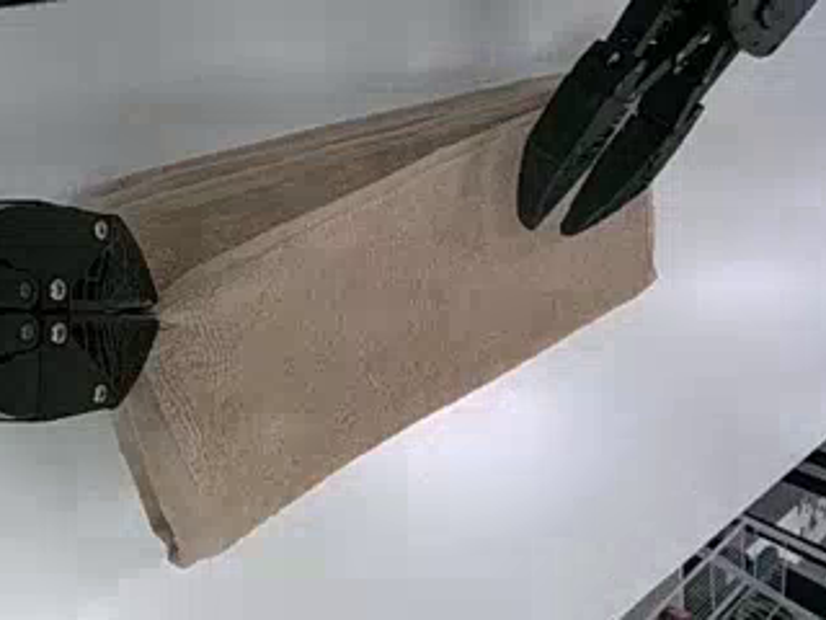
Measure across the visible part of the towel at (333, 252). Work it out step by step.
Physical size ≈ 19.0 cm
Opposite edges: (266, 142), (432, 413)
Size in the image = √((432 - 266)² + (413 - 142)²) = 318 px
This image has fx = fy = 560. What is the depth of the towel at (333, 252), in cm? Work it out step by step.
Depth = focal length × physical size / size in the image = 560 × 19.0 / 318 = 33.5 cm
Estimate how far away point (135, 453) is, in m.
0.264
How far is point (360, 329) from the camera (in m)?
0.319
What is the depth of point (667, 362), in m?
0.504
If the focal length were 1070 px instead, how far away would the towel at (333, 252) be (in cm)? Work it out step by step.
Depth = focal length × physical size / size in the image = 1070 × 19.0 / 318 = 63.9 cm
